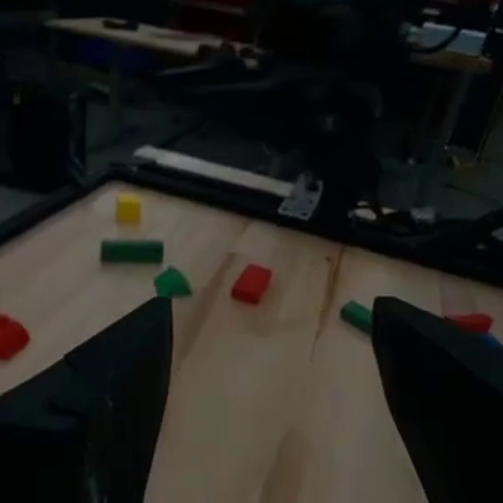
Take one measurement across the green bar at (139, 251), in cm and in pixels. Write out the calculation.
Real size ≈ 7.4 cm
Edges: (101, 251), (162, 251)
Apparent size = 162 - 101 = 61 px
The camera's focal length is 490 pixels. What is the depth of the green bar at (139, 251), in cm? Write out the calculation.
Distance from the camera = focal length × real size / apparent size = 490 × 7.4 / 61 = 59.4 cm
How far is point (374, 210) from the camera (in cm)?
76.8
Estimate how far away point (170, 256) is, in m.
0.63
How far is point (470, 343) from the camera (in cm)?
8.1
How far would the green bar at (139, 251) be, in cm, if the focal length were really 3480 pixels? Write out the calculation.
Distance from the camera = focal length × real size / apparent size = 3480 × 7.4 / 61 = 422.2 cm
